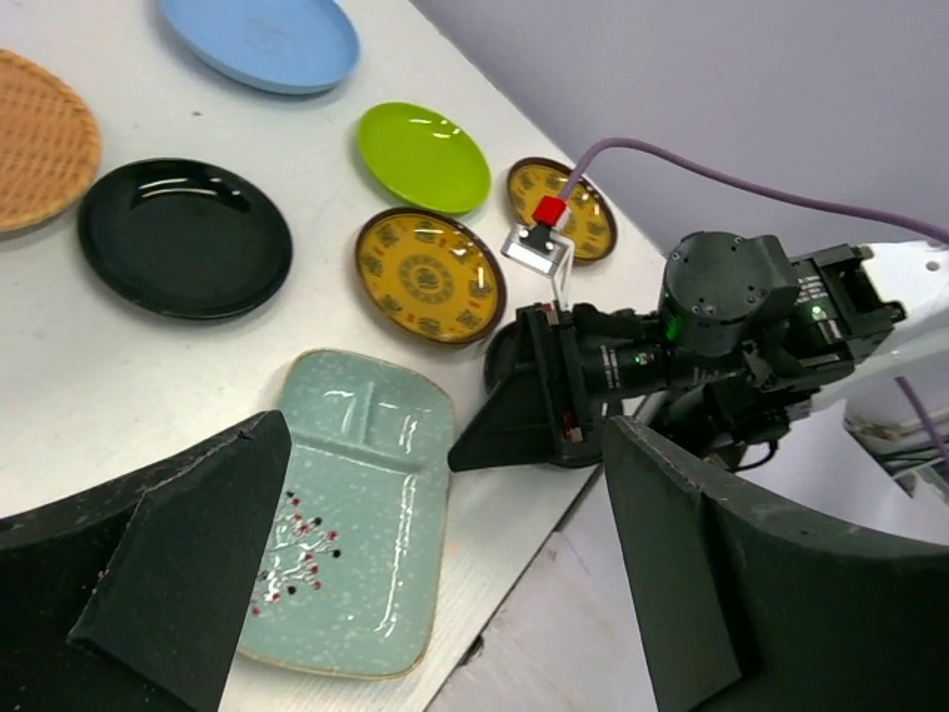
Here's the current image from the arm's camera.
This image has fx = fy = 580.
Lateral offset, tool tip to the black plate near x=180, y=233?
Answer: Left by 216 mm.
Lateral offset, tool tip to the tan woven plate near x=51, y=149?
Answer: Left by 301 mm.
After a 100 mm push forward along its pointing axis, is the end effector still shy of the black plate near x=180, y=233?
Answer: Yes.
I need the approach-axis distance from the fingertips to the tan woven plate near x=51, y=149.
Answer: 306 mm.
